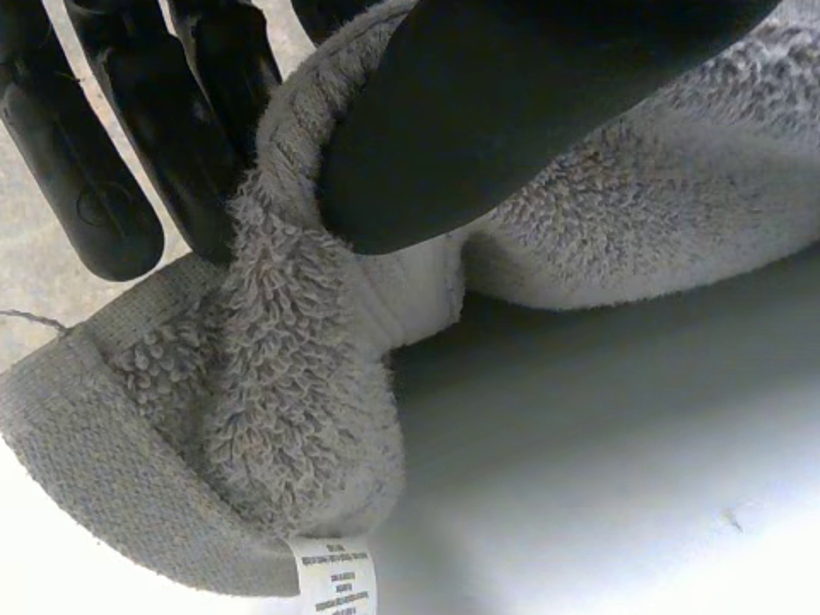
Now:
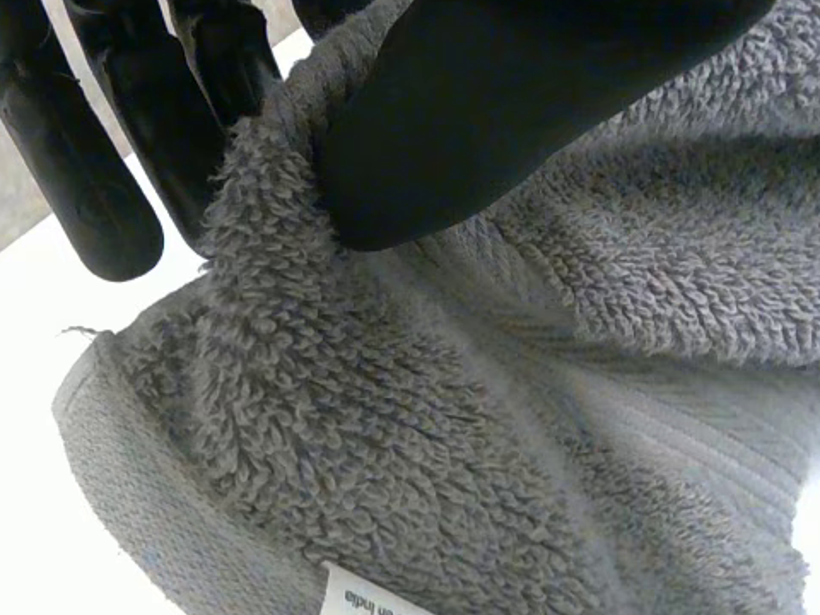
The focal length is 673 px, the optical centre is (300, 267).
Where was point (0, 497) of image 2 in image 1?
out of view
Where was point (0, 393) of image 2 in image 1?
[22, 488]
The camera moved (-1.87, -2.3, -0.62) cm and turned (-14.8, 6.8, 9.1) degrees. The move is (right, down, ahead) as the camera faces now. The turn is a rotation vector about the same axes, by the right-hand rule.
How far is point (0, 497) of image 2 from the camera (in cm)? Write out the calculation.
Match in image 1: out of view, so can't triangulate
Depth ≈ 38.8 cm
